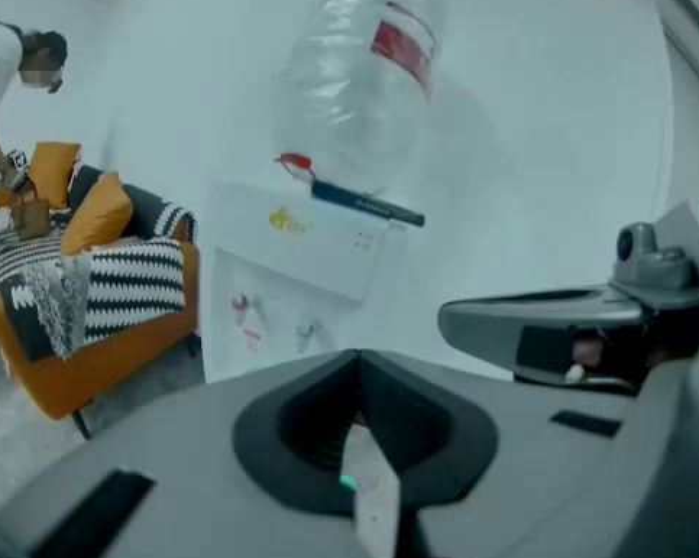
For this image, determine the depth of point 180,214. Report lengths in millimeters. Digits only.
651

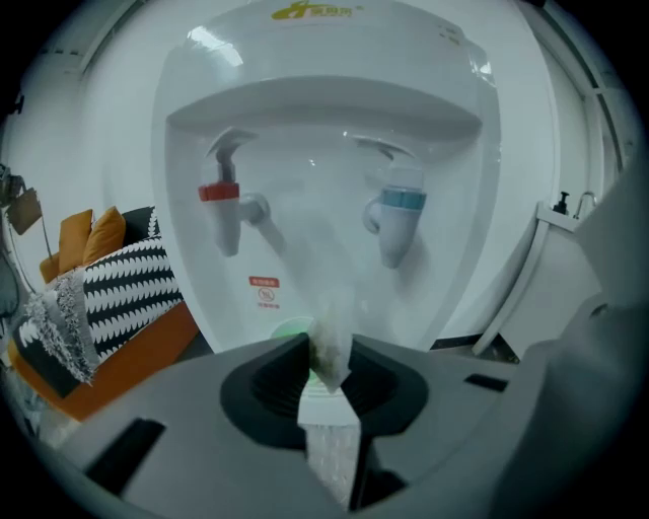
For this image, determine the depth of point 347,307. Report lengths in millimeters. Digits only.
156

